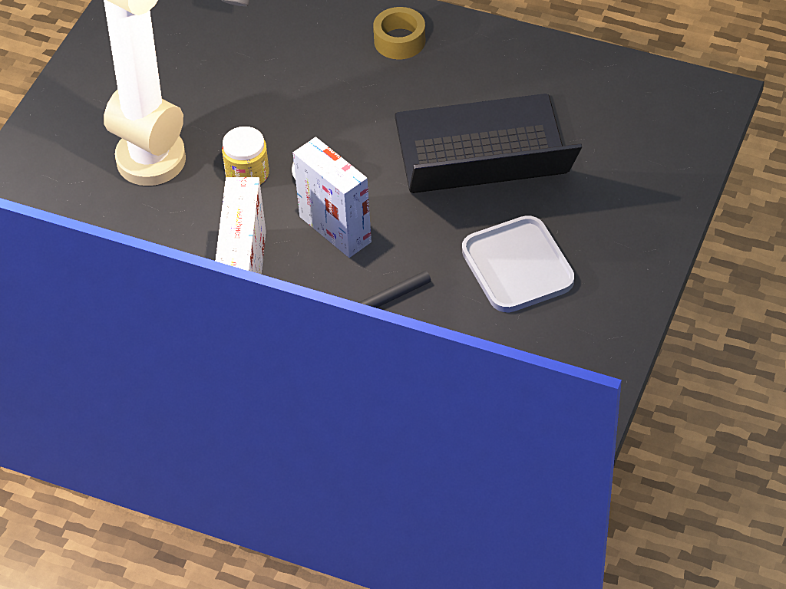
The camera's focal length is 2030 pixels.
| the laptop seen at (481, 139) depth from viewpoint | 4.13 m |
| lens-to-jar seen at (245, 154) distance | 4.01 m |
| depth of the box seen at (332, 197) | 3.86 m |
| depth to the point at (44, 124) | 4.21 m |
| d_depth(the point at (653, 52), the point at (651, 517)) | 0.87 m |
| the point at (322, 380) camera range | 3.70 m |
| the point at (243, 153) camera depth | 4.01 m |
